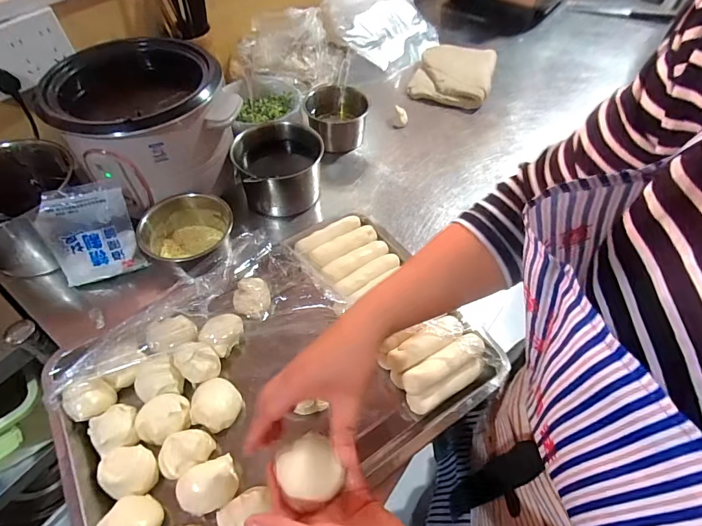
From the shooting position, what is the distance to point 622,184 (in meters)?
0.242

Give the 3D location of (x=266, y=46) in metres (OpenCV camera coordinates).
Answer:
(-0.188, -0.476, 0.859)

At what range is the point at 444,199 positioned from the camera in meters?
0.738

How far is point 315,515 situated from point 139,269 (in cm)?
47.0

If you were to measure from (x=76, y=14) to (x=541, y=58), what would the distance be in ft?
3.708

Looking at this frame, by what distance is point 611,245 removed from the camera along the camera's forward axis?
24.5 cm

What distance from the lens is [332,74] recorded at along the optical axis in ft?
3.143

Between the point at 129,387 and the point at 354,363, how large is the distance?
33.9 centimetres

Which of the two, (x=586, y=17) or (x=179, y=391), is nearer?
(x=179, y=391)

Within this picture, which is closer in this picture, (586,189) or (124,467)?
(586,189)

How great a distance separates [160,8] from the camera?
0.728 meters

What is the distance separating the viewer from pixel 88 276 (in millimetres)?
593

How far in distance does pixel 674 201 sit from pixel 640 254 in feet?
0.107

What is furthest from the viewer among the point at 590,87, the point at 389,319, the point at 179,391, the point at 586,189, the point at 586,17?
the point at 586,17

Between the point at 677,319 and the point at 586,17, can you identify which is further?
the point at 586,17

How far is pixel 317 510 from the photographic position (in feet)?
1.110

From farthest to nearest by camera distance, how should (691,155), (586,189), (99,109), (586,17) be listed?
(586,17) > (99,109) > (586,189) > (691,155)

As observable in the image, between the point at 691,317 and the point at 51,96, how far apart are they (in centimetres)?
69.6

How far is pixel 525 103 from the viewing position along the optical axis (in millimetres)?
962

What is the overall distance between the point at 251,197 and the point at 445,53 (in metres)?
0.766

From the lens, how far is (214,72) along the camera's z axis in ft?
2.008

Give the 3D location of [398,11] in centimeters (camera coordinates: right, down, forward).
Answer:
(13.1, -70.1, 109.5)

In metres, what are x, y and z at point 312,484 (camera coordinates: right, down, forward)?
(-0.033, 0.189, 0.339)
